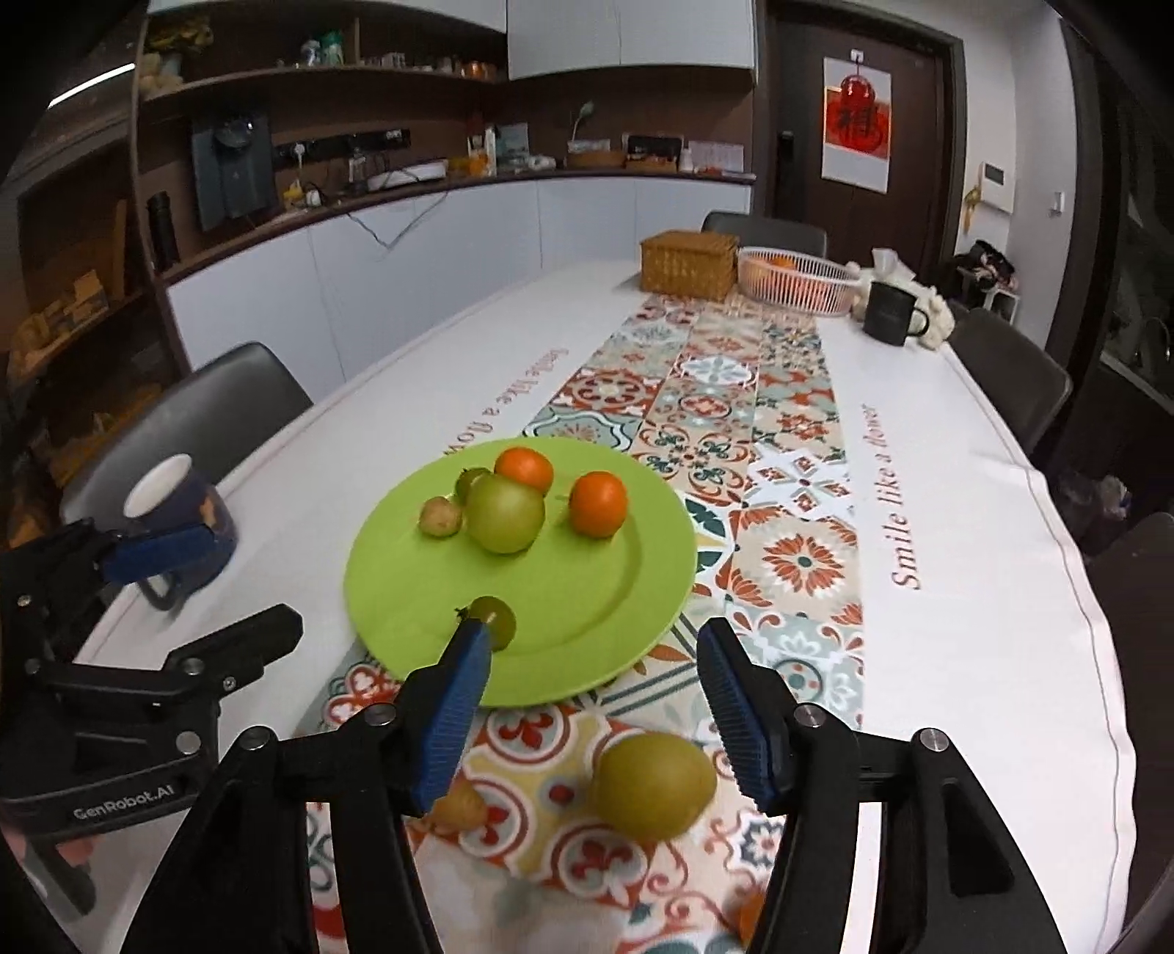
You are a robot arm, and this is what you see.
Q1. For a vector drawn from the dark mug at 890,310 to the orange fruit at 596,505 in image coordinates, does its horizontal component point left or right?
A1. left

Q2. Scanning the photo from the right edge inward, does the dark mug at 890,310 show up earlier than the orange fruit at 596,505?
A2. yes

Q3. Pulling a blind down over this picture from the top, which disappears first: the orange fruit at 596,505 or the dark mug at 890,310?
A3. the dark mug

